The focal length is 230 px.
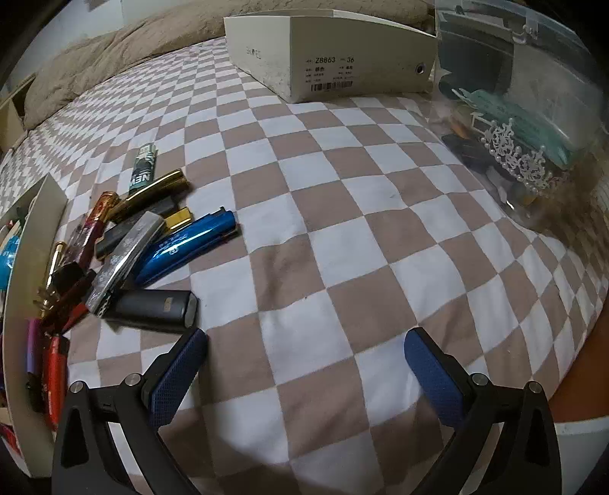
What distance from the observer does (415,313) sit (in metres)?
0.112

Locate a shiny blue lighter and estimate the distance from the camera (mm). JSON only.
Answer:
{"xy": [188, 246], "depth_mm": 132}

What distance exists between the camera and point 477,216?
0.500ft

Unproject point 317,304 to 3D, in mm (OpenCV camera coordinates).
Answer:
(6, 21, 119)

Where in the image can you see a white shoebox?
[331,53]

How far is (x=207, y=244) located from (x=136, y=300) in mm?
57

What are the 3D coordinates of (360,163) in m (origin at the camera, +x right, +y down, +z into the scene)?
(0.044, -0.081, 0.178)

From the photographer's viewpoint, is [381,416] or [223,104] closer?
[381,416]

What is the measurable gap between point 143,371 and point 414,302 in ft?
0.508

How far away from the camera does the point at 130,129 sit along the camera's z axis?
220mm

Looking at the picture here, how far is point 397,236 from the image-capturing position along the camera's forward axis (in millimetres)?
141

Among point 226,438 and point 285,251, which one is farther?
point 285,251

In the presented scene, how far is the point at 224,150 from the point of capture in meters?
0.184

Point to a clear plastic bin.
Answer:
[525,95]

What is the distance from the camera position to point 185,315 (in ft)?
0.353

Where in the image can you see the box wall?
[32, 274]

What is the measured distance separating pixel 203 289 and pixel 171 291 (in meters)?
0.019

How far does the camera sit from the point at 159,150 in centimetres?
19.0

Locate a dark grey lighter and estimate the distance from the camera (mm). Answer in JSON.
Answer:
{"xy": [156, 307], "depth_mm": 107}

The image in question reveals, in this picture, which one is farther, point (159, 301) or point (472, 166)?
point (472, 166)

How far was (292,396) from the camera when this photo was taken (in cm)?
9.6
